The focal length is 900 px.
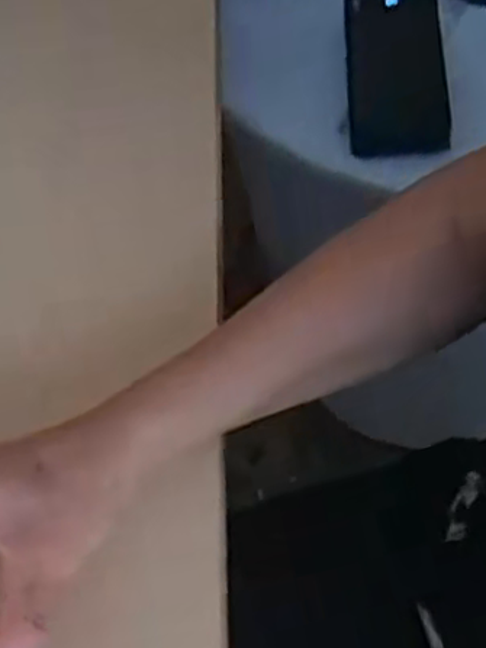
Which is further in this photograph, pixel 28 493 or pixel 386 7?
pixel 386 7

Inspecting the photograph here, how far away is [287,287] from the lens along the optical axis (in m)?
0.45

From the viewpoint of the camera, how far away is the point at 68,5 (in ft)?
2.32

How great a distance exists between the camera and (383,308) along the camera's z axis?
1.470 feet

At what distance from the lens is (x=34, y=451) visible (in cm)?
39.2

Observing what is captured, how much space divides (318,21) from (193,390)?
47.6 cm

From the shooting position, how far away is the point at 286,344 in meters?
0.44

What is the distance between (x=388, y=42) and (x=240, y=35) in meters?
0.12

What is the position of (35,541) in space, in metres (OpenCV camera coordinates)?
(-0.088, 0.093, 0.378)

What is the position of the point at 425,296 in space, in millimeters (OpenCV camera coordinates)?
(91, -13, 448)

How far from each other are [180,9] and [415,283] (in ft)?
1.40

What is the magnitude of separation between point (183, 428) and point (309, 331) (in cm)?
7.8

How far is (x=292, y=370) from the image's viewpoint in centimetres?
44.9

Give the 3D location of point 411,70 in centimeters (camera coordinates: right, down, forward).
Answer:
(13.9, -20.4, 76.4)

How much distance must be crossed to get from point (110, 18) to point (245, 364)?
1.310ft

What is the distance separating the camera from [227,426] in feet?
1.48

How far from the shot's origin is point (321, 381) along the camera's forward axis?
461 mm

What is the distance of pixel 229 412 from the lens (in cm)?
44.6
